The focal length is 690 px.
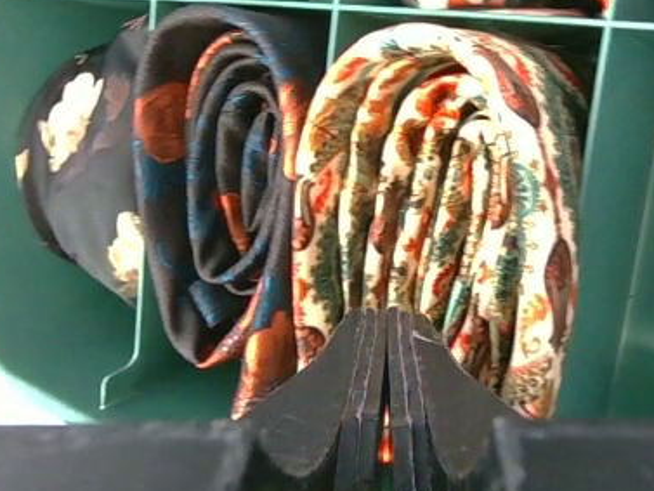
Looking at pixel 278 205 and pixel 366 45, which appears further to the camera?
pixel 278 205

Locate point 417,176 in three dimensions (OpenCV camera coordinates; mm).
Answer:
(21, -16, 156)

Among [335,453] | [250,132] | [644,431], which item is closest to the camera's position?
[644,431]

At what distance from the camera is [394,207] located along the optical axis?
0.519 ft

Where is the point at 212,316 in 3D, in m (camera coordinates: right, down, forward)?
(-0.031, 0.019, 0.193)

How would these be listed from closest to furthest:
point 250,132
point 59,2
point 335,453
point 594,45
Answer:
point 335,453, point 594,45, point 250,132, point 59,2

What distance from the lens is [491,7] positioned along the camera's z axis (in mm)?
130

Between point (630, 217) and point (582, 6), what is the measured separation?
0.186ft

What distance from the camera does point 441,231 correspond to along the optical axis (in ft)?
0.527

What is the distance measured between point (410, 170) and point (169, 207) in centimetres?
7.1

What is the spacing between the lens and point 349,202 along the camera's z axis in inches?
6.01

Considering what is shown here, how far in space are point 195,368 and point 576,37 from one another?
5.59 inches

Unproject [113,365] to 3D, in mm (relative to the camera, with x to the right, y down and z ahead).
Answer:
(-65, 36, 217)

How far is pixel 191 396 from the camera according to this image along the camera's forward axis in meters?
0.199

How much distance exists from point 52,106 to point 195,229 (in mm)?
67

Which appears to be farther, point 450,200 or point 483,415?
point 450,200

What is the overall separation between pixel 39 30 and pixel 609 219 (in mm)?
176

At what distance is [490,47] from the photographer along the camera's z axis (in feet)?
0.366

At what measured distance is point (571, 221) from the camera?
0.113 meters

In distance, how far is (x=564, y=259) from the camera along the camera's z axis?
4.39 inches

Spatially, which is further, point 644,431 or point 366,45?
point 366,45

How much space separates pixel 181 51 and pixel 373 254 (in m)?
0.072

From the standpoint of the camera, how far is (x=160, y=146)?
186 millimetres
